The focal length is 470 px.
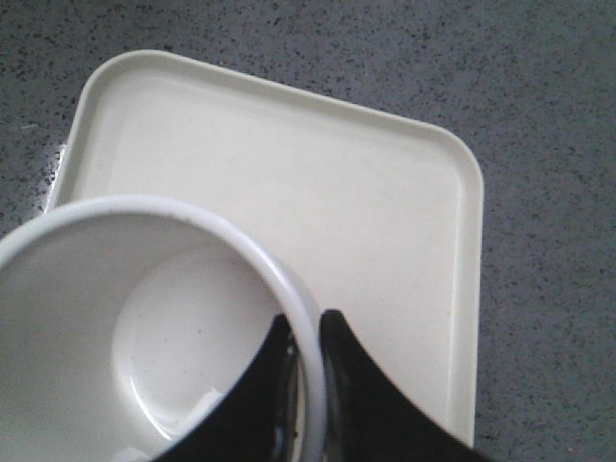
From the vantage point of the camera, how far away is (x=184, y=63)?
0.246 m

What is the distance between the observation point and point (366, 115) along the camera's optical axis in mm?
269

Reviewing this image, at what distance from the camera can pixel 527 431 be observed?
0.268 metres

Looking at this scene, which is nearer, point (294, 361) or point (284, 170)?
point (294, 361)

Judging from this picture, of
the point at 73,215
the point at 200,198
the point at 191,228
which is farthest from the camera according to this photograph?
the point at 200,198

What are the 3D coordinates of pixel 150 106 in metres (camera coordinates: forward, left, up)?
(0.248, 0.080, 0.059)

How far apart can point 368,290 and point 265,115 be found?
11.2cm

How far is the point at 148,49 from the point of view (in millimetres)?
255

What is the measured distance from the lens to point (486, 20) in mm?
322

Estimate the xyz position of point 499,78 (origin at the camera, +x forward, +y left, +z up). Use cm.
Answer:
(31.5, -12.8, 9.3)

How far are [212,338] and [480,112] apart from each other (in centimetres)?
23.1

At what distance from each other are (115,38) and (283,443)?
0.800 ft

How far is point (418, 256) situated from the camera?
27.0 centimetres

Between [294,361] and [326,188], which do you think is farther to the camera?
[326,188]

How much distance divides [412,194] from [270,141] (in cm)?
8.8

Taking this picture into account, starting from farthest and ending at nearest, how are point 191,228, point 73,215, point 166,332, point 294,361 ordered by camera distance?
point 166,332, point 191,228, point 73,215, point 294,361

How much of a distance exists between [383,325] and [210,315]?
0.401 feet

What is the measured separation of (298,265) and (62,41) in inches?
6.57

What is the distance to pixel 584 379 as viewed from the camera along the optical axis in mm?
285

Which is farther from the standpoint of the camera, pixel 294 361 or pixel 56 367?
pixel 56 367

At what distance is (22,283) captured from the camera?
126mm

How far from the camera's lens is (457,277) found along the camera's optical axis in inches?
10.70

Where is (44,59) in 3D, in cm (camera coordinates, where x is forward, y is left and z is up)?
(24.0, 13.1, 8.1)
